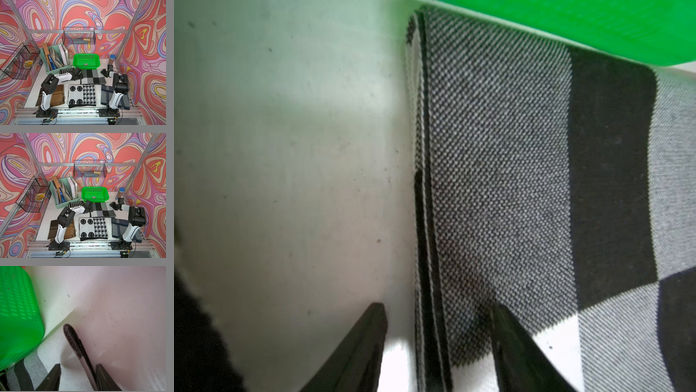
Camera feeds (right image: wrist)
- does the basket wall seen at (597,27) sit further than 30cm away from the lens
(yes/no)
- No.
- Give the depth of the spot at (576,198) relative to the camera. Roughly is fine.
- 11cm.
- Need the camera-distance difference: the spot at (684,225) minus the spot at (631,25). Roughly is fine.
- 4cm.
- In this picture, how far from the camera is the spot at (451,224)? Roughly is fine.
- 9cm.
